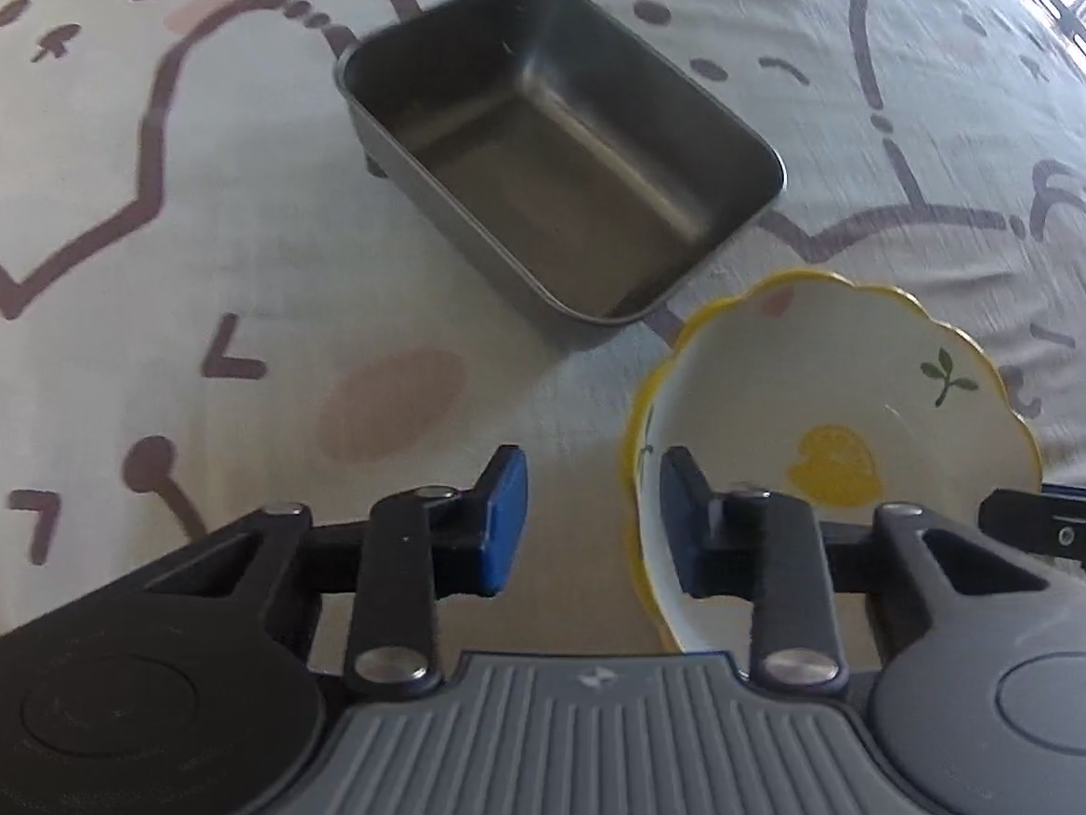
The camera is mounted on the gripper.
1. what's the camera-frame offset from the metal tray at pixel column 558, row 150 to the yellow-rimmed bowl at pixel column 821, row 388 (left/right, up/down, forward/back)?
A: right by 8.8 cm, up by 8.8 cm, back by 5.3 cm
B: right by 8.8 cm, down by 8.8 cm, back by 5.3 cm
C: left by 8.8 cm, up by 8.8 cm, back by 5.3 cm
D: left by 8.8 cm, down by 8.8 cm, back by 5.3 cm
B
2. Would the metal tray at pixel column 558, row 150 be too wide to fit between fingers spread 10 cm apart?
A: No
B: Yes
B
